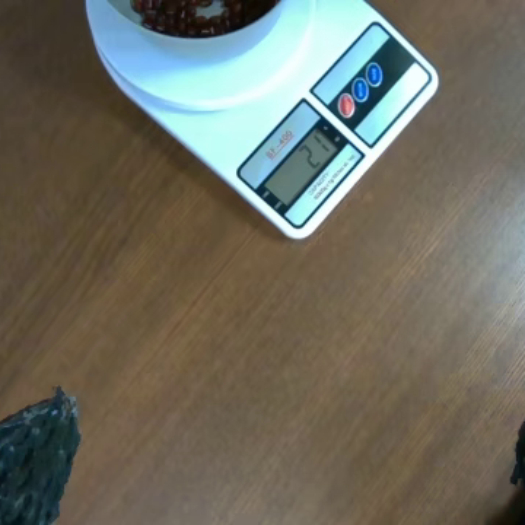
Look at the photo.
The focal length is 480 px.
Robot self-check: advance 17 inches in gripper direction; still short of the scale near (x=286, y=96)?
nope

what's the side-to-side gap from the fingers to the scale near (x=286, y=96)
left: 0.5 inches

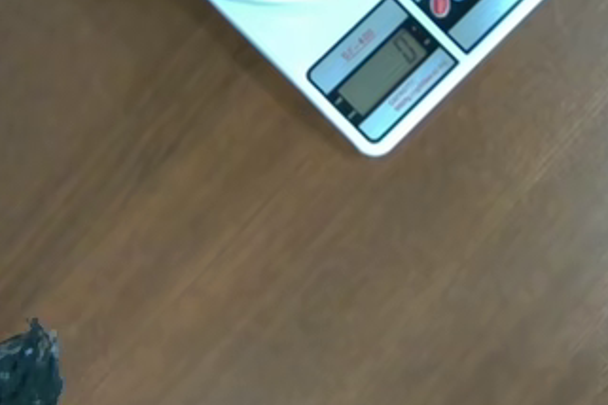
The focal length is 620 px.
Robot self-check: advance 6 inches in gripper direction; still short of the scale near (x=377, y=8)?
yep

what's the side-to-side gap from the fingers to the scale near (x=377, y=8)
right: 0.5 inches

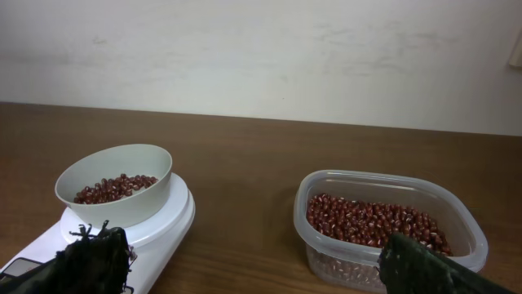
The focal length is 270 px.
Robot self-check: advance 13 inches in gripper direction; still short of the scale near (x=155, y=236)?
nope

what's the side-to-side gap from the fingers to the scale near (x=155, y=236)
left: 4.3 inches

